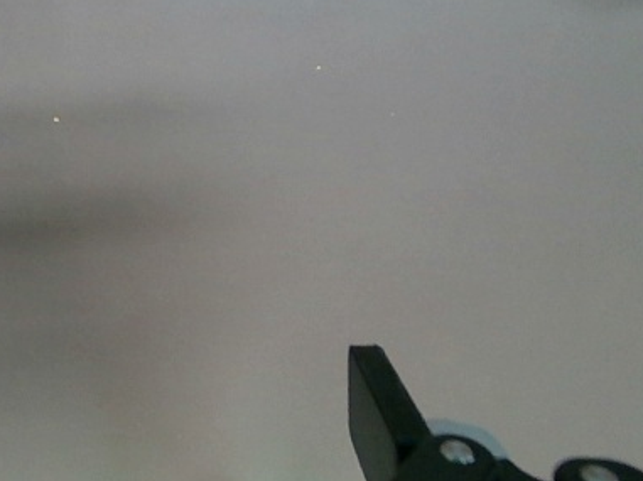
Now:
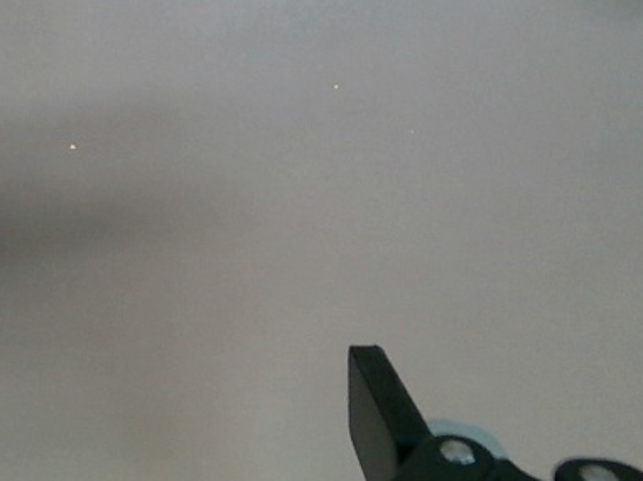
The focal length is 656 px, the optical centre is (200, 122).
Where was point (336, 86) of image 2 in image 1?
[319, 67]
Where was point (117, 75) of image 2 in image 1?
[102, 49]
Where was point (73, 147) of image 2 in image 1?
[61, 125]
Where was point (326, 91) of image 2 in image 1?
[308, 72]
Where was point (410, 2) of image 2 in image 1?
out of view
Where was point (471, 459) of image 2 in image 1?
on the gripper
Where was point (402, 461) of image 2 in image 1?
on the gripper
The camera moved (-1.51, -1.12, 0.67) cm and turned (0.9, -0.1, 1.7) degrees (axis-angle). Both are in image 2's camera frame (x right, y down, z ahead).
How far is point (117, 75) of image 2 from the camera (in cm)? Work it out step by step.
Match in image 1: (102, 49)
Lens distortion: small
Corrected for the turn = (102, 49) rotated by (-0.9, 0.1, -1.7) degrees = (101, 62)
Parallax in x = 101 − 117 = -16 px
Pixels from centre = 101 − 200 = -99 px
Depth = (focal length × move right − pixels from centre × move ahead) / parallax = (656 × (-1.51) − (-99) × 0.67) / (-16) = (-990.56 − (-66.33)) / (-16) = -924.23 / (-16) = 57.8 cm
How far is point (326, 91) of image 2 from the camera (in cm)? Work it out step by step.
Match in image 1: (308, 72)
Lens distortion: small
Corrected for the turn = (308, 72) rotated by (-0.9, 0.1, -1.7) degrees = (308, 79)
Parallax in x = 308 − 326 = -18 px
Pixels from centre = 308 − 200 = 108 px
Depth = (focal length × move right − pixels from centre × move ahead) / parallax = (656 × (-1.51) − 108 × 0.67) / (-18) = (-990.56 − 72.36) / (-18) = -1062.92 / (-18) = 59.1 cm
